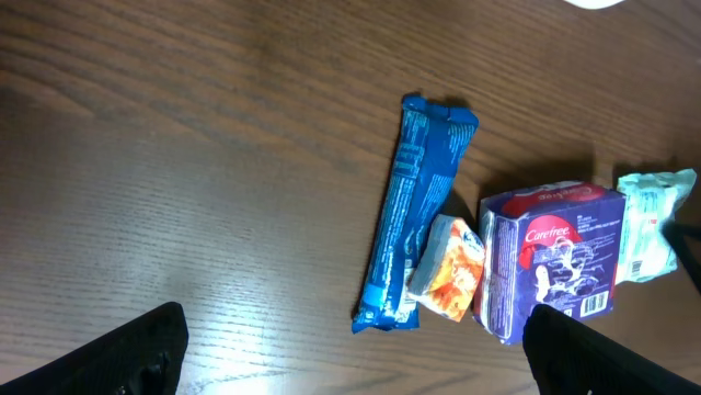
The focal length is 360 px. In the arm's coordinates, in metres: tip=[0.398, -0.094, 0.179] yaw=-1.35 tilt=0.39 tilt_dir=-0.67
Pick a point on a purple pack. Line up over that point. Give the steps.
Purple pack: at (551, 224)
Going straight down, the gripper lands at: (276, 192)
Error right in the image ≈ 0.206 m
Error up in the image ≈ -0.025 m
Image right, in the arm's axes = (cos(yaw), sin(yaw)) = (cos(-1.35), sin(-1.35)) = (0.219, -0.976)
Image up, in the arm's axes = (-sin(yaw), cos(yaw)) = (0.976, 0.219)
Move = error right * image right + error up * image up = 0.206 * (0.219, -0.976) + (-0.025) * (0.976, 0.219) = (0.021, -0.207) m
New position = tip + move = (0.398, -0.094) + (0.021, -0.207) = (0.419, -0.301) m
Length of the move = sqrt(0.021^2 + (-0.207)^2) = 0.208 m
Lined up before the move (within 0.02 m)? 0.208 >= 0.02, so no
